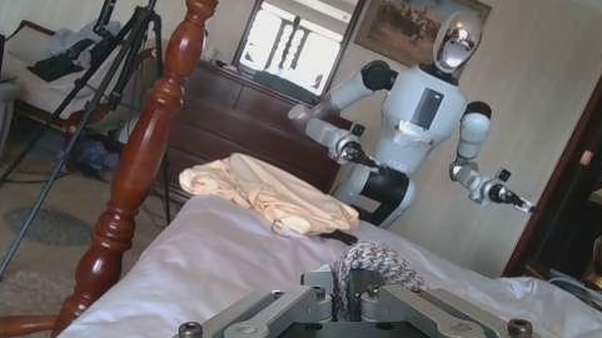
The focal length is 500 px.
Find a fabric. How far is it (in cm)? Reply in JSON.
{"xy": [292, 204], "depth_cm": 130.8}
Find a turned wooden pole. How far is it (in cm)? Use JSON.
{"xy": [100, 266], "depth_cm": 122.2}
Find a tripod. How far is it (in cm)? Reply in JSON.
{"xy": [130, 40], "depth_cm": 193.9}
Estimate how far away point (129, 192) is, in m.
1.203
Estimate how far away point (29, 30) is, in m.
3.311
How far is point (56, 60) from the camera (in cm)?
308.8
